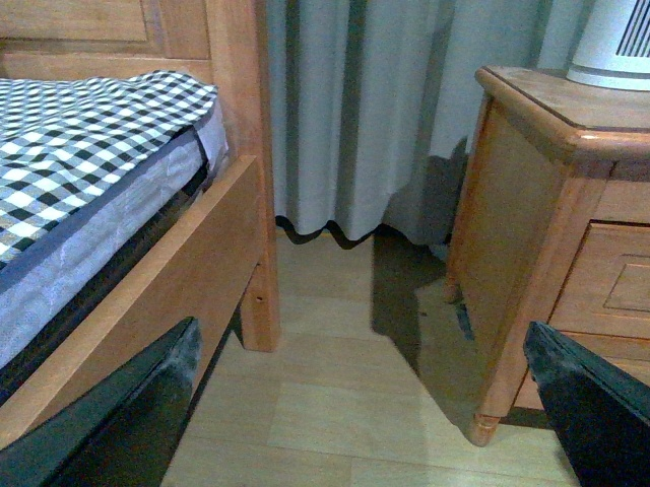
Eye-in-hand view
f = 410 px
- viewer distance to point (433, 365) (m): 0.75
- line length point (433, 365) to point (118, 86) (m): 0.66
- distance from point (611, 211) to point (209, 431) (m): 0.61
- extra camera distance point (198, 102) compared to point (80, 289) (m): 0.16
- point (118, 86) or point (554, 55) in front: point (118, 86)
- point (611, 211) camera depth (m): 0.39
